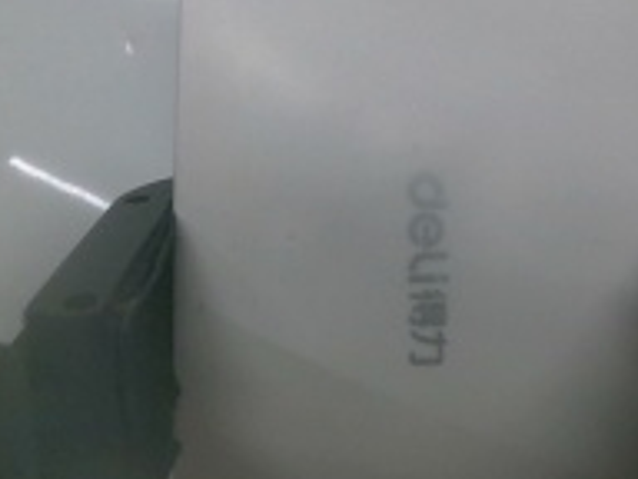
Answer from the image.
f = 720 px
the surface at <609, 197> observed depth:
8.4 centimeters
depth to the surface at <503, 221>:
8.4 centimeters
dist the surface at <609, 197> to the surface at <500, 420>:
2.9 centimeters
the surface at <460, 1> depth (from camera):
8.4 centimeters
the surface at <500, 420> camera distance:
8.5 centimeters
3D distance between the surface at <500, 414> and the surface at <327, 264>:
2.6 centimeters
